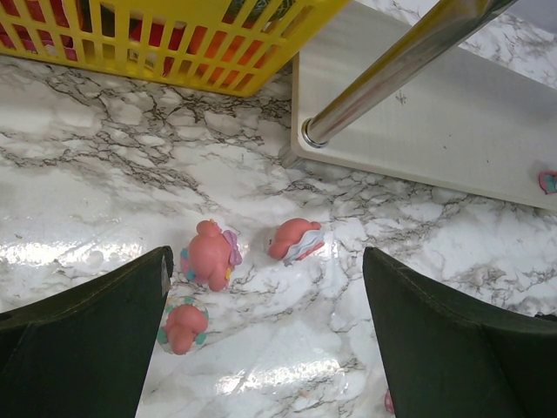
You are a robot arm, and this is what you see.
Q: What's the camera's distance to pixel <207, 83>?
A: Around 337 mm.
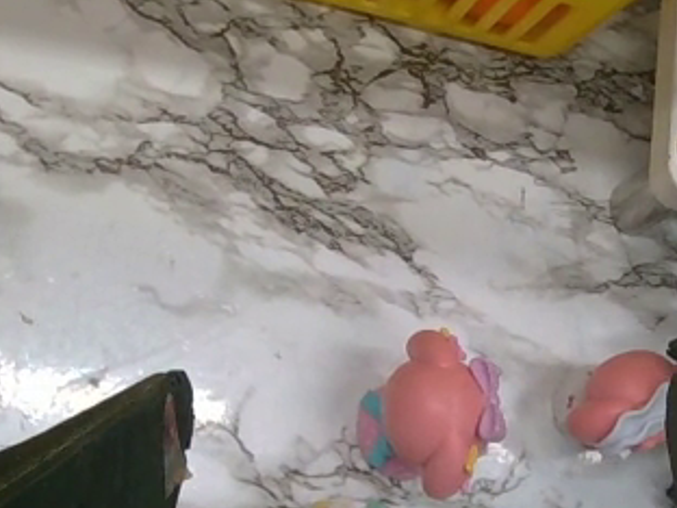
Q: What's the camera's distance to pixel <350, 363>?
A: Around 343 mm.
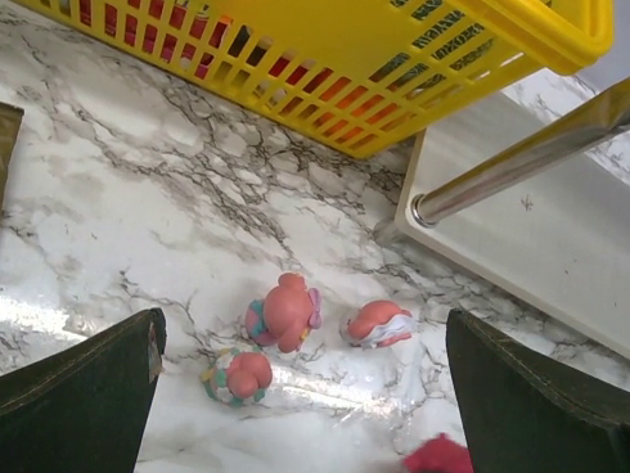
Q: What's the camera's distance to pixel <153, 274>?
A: Around 381 mm.
